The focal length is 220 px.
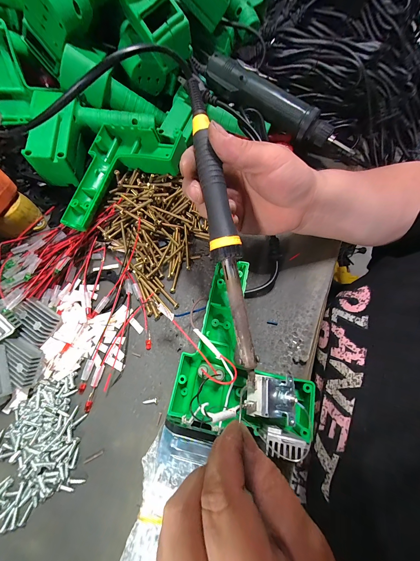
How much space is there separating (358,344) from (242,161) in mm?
186

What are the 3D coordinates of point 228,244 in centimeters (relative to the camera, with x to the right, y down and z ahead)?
(1.4, -2.6, 16.4)

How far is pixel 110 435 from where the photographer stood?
7.77 inches

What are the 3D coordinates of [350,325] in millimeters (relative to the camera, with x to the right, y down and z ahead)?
(135, 44, 212)

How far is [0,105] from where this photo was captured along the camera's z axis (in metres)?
0.340

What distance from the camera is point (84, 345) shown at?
0.747ft

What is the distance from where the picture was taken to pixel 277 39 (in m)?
0.377

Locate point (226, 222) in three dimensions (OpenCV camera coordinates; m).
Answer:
(0.013, -0.043, 0.167)

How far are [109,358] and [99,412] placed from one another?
0.047 meters

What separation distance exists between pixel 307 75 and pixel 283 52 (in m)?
0.056

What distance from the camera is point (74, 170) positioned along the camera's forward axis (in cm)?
28.1

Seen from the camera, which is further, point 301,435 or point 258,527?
point 301,435

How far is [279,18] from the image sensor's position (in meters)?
0.382

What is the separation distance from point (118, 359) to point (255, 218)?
19.7 centimetres

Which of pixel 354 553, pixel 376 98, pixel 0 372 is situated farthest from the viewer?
pixel 376 98

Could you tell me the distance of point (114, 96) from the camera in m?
0.314

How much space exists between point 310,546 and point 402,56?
0.648 metres

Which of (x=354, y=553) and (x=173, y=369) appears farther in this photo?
(x=173, y=369)

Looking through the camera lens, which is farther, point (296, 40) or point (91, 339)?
point (296, 40)

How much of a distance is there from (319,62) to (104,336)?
518 mm

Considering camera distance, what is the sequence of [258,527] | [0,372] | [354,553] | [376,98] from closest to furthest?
[258,527]
[354,553]
[0,372]
[376,98]

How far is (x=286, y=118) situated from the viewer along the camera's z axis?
327mm

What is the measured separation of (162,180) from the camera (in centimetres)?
27.4
